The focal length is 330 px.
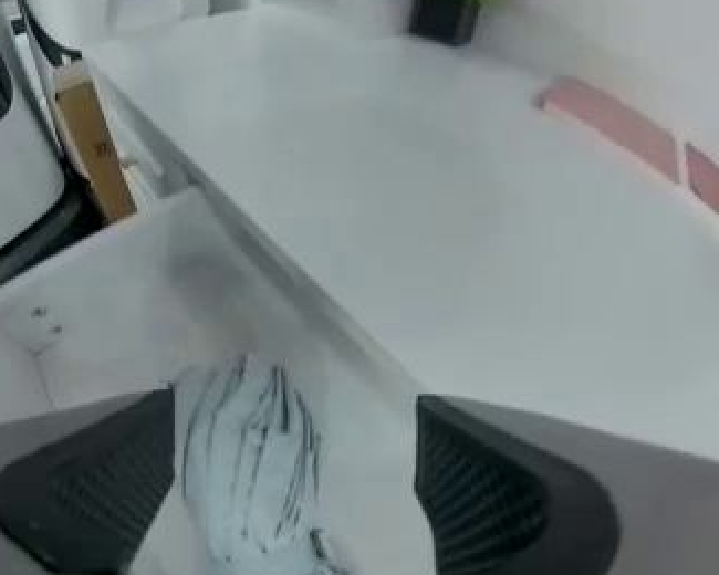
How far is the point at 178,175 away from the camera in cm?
28.3

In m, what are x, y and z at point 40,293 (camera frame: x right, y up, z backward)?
(-0.247, -0.015, -0.193)

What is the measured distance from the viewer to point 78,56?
498mm

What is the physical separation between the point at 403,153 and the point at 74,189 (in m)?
1.063

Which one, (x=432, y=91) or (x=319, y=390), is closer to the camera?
(x=319, y=390)

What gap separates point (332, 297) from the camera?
17.7 cm

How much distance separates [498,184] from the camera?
10.32 inches

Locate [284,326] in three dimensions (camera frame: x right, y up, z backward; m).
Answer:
(-0.068, -0.037, -0.301)

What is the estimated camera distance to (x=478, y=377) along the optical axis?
168mm

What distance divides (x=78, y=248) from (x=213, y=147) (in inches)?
5.50

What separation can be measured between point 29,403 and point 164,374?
0.113 metres

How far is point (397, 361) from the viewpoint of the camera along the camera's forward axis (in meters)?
0.166

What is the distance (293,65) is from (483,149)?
0.249 m

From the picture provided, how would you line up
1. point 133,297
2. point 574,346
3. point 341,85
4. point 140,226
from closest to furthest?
point 574,346 → point 140,226 → point 133,297 → point 341,85

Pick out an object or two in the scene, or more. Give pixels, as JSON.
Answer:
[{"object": "umbrella", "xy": [253, 516]}]

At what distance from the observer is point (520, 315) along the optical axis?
194mm

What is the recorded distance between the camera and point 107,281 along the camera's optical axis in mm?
239

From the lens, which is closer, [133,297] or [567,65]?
[133,297]
